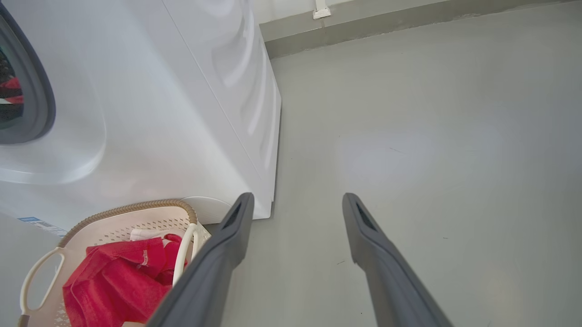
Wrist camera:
Along the viewing direction, how far away is the spot at pixel (226, 67)? Roughly is fine. Reply in plain English.

Looking through the camera, the spot at pixel (226, 67) is about 0.33 metres away.

Compared with the spot at pixel (417, 84), is the spot at pixel (355, 185) farther from the camera? Yes or no?

no

please estimate depth for the spot at pixel (250, 56)
Roughly is fine. Reply in plain English.

The picture puts the spot at pixel (250, 56) at a depth of 0.45 metres.

If I drew a straight line from the spot at pixel (516, 185) to the spot at pixel (308, 210), how long would it be? Roughly is fine. Reply in plain English.

The direct distance between the spot at pixel (516, 185) and the spot at pixel (308, 210) works out to 0.38 metres.

How much distance lies between the spot at pixel (355, 185) and the spot at pixel (226, 67), point to point? Roughly is fine. Reply in plain English.

Between the spot at pixel (355, 185) and the spot at pixel (226, 67), the distance is 0.33 metres.

What's the range from the camera to the spot at pixel (308, 210)? Roughly is fine. Reply in plain English.

The spot at pixel (308, 210) has a depth from the camera of 0.46 metres.

Need depth of the spot at pixel (276, 190) from the camera. Roughly is fine. Reply in plain English.

Looking through the camera, the spot at pixel (276, 190) is about 0.51 metres away.

